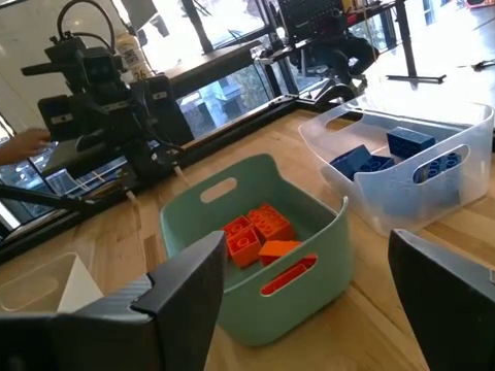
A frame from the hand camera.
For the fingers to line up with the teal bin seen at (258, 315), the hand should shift 1.0 in left.
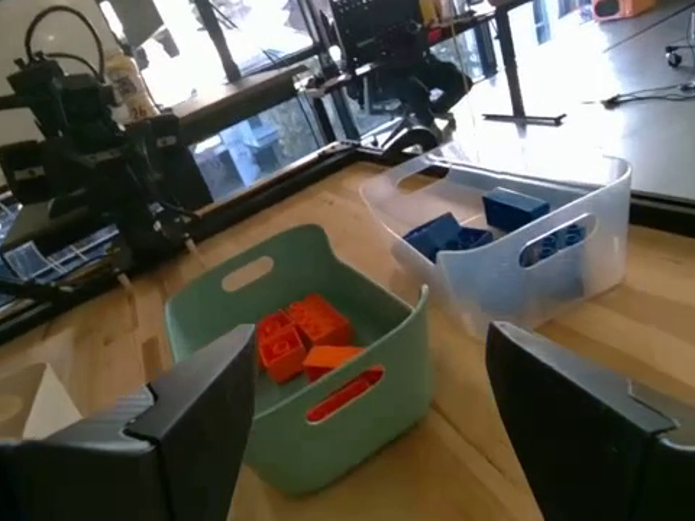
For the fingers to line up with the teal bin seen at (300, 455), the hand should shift 1.1 in left.
